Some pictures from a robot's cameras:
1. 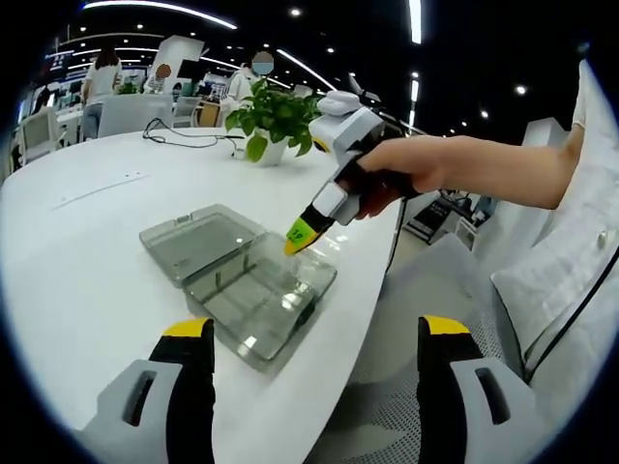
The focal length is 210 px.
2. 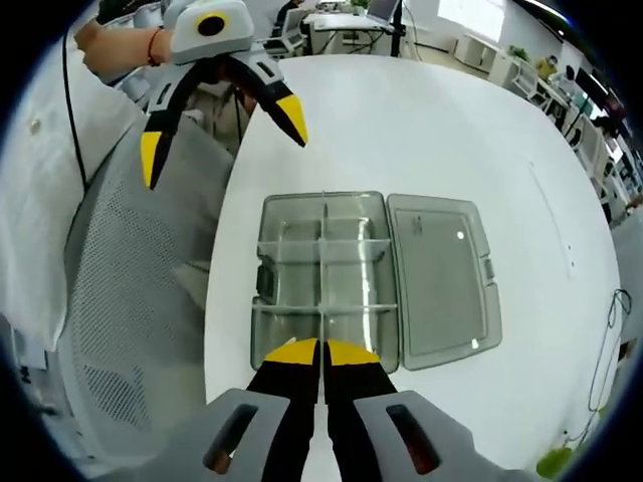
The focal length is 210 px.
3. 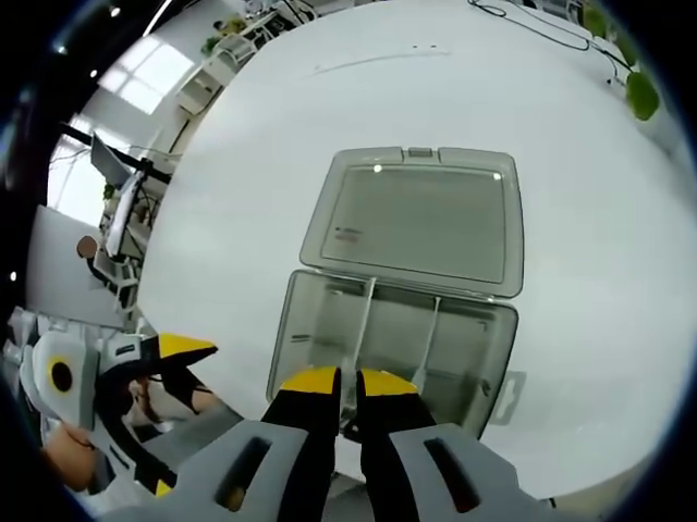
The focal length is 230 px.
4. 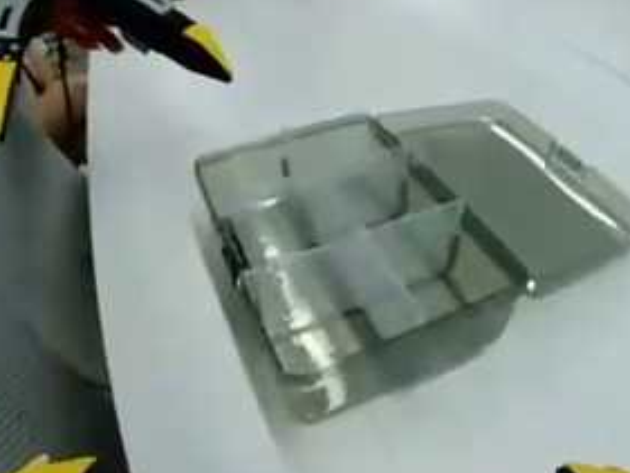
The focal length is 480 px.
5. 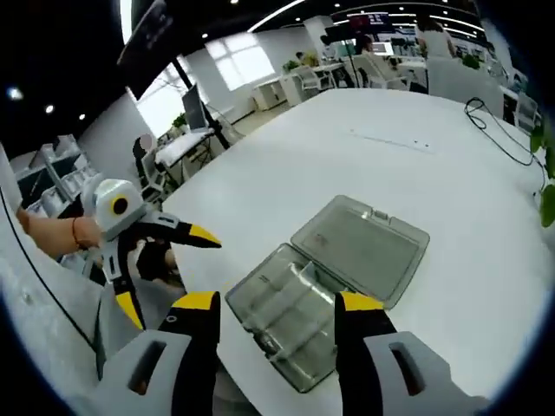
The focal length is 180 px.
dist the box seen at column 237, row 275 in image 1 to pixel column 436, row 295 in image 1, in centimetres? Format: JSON {"answer_cm": 28.2}
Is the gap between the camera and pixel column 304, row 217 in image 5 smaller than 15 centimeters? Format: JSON {"answer": false}
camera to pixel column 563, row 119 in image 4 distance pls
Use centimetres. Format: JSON {"answer_cm": 38.0}
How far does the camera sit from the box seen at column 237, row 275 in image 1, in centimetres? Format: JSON {"answer_cm": 25.7}
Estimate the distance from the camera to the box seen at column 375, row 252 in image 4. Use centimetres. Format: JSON {"answer_cm": 22.2}
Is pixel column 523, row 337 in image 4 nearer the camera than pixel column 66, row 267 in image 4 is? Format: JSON {"answer": true}
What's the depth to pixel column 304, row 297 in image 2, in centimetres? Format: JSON {"answer_cm": 20.6}
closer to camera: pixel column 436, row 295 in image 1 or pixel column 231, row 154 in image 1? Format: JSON {"answer": "pixel column 436, row 295 in image 1"}
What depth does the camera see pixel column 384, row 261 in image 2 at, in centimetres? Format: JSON {"answer_cm": 19.5}
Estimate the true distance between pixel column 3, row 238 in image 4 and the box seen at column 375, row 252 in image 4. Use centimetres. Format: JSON {"answer_cm": 22.6}
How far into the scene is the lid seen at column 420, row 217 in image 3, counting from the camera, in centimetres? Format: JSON {"answer_cm": 16.5}
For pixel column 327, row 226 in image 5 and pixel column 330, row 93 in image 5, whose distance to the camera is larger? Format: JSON {"answer": "pixel column 330, row 93 in image 5"}
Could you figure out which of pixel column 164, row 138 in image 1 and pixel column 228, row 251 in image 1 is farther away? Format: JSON {"answer": "pixel column 164, row 138 in image 1"}
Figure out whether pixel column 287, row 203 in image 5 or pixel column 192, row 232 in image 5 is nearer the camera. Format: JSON {"answer": "pixel column 192, row 232 in image 5"}
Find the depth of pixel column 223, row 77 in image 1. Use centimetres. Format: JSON {"answer_cm": 354.4}
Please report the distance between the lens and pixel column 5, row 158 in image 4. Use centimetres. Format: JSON {"answer_cm": 28.1}
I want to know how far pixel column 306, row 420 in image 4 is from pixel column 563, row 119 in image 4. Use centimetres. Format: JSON {"answer_cm": 34.7}
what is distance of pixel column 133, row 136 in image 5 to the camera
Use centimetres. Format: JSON {"answer_cm": 316.2}
